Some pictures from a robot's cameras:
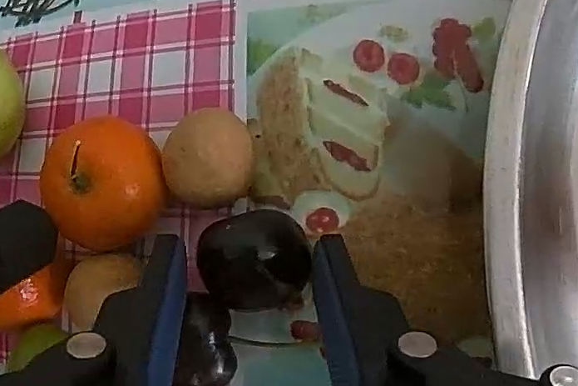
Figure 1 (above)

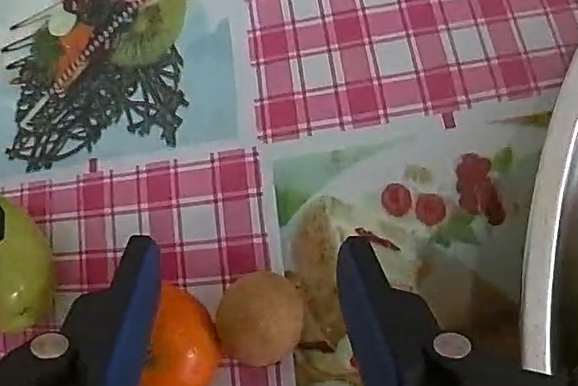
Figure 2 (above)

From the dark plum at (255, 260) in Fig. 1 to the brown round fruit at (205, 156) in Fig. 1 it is 0.030 m.
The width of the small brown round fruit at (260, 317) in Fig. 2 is 0.025 m.
